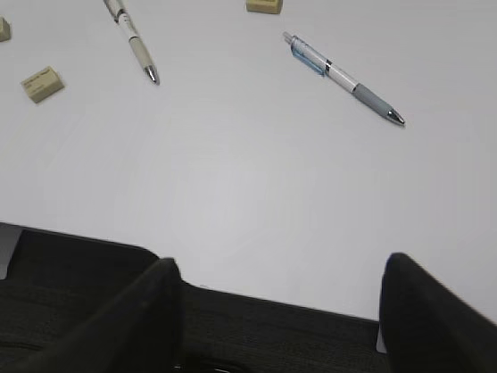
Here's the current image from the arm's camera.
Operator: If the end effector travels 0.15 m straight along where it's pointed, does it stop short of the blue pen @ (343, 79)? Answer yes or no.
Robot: yes
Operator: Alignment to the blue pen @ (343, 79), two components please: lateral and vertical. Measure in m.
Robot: right by 0.062, up by 0.004
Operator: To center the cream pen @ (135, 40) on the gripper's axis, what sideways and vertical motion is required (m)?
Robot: left by 0.137, up by 0.034
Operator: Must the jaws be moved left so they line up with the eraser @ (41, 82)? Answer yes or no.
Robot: yes
